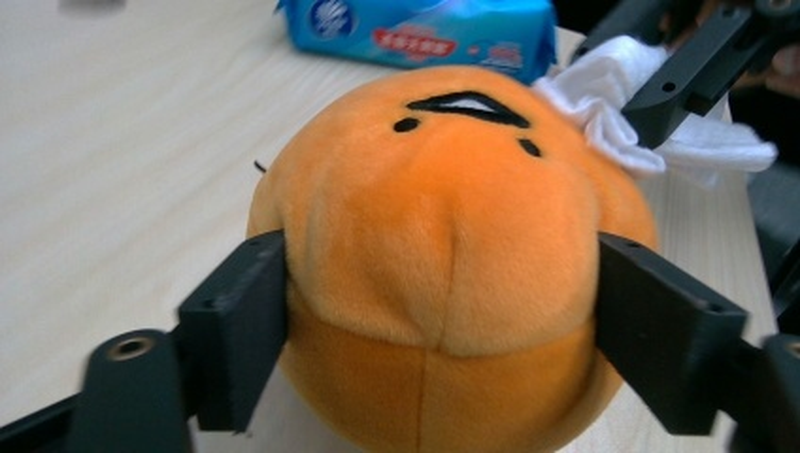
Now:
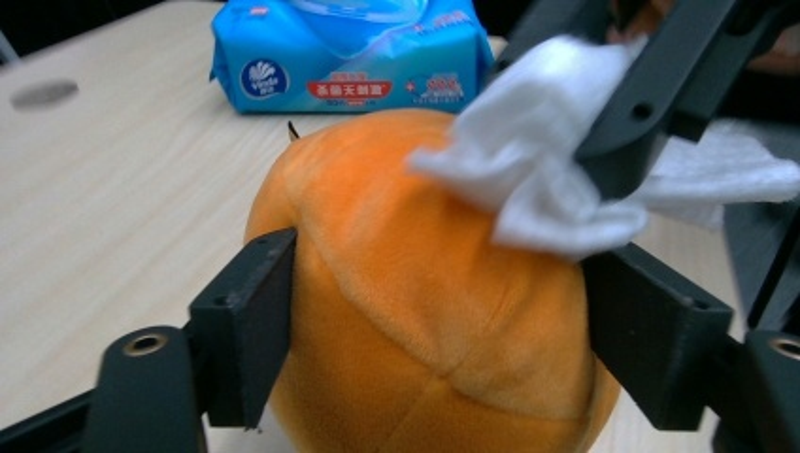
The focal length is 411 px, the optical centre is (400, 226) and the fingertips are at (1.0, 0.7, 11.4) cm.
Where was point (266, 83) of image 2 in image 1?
[332, 24]
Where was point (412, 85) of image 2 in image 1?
[475, 50]
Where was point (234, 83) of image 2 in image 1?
[300, 19]
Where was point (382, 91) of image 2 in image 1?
[444, 50]
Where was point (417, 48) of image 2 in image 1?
[489, 12]
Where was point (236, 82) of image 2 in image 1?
[302, 17]
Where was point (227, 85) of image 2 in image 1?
[292, 19]
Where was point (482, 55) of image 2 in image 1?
[546, 35]
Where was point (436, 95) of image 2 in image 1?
[496, 63]
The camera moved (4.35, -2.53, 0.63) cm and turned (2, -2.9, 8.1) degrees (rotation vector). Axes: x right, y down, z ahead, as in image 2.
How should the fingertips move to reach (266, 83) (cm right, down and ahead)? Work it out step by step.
Match in image 1: (332, 24)
Lens distortion: small
Without the rotation = (332, 24) rotated by (-2, 2.9, -8.1) degrees = (328, 53)
Parallax in x = 328 - 266 = 62 px
Pixels from centre = 328 - 400 = -72 px
Depth = (focal length * move right - pixels from centre * move ahead) / parallax = (411 * 4.35 - (-72) * 0.63) / 62 = (1787.85 - (-45.36)) / 62 = 1833.21 / 62 = 29.6 cm
Right of the camera = (x - centre x) * depth / focal length = (266 - 400) * 29.6 / 411 = -9.7 cm
Down from the camera = (y - centre y) * depth / focal length = (83 - 226) * 29.6 / 411 = -10.3 cm
From the fingertips = (right, down, depth) - fingertips = (-9.7, -10.3, 29.6) - (1.0, 0.7, 11.4) = (-10.7, -11.0, 18.2) cm
Would the fingertips close on that exact spot? no
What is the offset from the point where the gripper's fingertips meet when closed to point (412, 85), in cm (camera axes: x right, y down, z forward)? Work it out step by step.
Match in image 1: (475, 50)
Lens distortion: small
Without the rotation = (475, 50) rotated by (-2, 2.9, -8.1) degrees = (471, 55)
Parallax in x = 471 - 412 = 59 px
Pixels from centre = 471 - 400 = 71 px
Depth = (focal length * move right - pixels from centre * move ahead) / parallax = (411 * 4.35 - 71 * 0.63) / 59 = (1787.85 - 44.73) / 59 = 1743.12 / 59 = 29.5 cm
Right of the camera = (x - centre x) * depth / focal length = (412 - 400) * 29.5 / 411 = 0.9 cm
Down from the camera = (y - centre y) * depth / focal length = (85 - 226) * 29.5 / 411 = -10.1 cm
From the fingertips = (right, down, depth) - fingertips = (0.9, -10.1, 29.5) - (1.0, 0.7, 11.4) = (-0.1, -10.8, 18.1) cm
Would the fingertips close on that exact spot? no
